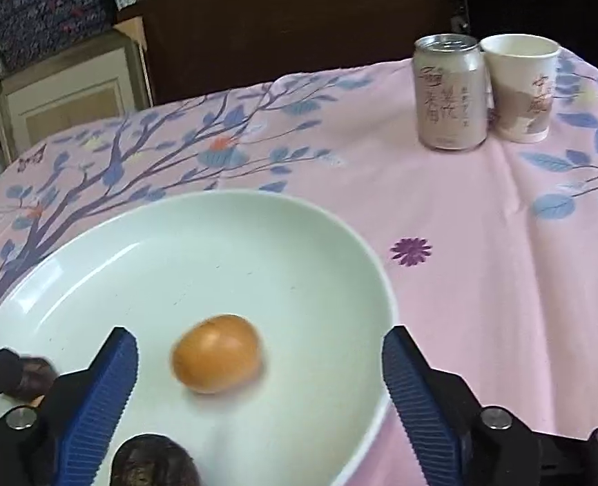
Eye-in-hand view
* **farther of pixel (x=474, y=426) and pixel (x=227, y=202):** pixel (x=227, y=202)
* **distance camera to pixel (x=334, y=395):** 7.3 inches
* **depth to pixel (x=5, y=431):** 2.5 inches
* **depth to pixel (x=24, y=235):** 15.1 inches
* **farther from camera (pixel (x=471, y=459) vs pixel (x=561, y=74)):** pixel (x=561, y=74)
